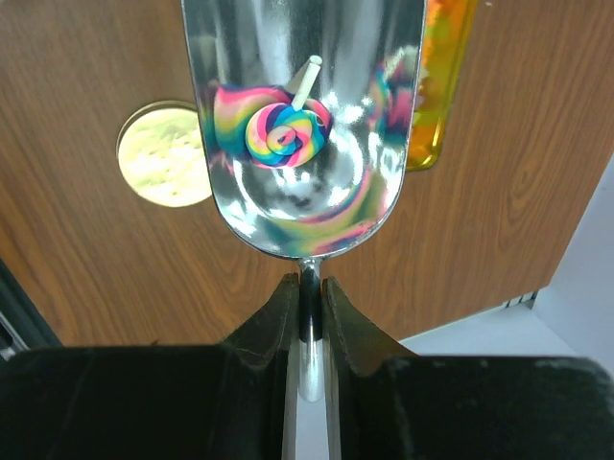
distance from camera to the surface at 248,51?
96 mm
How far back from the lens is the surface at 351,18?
93 mm
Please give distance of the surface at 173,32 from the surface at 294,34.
202 mm
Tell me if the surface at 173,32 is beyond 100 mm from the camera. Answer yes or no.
yes
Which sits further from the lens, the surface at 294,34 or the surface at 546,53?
the surface at 546,53
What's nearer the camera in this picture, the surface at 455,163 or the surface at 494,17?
the surface at 494,17
